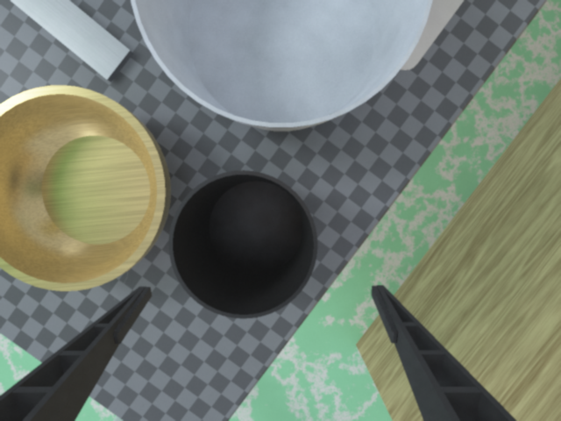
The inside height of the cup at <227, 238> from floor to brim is 0.08 meters.
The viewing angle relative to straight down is 3°.
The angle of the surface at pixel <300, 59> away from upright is 90°.
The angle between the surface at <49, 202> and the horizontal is 0°.
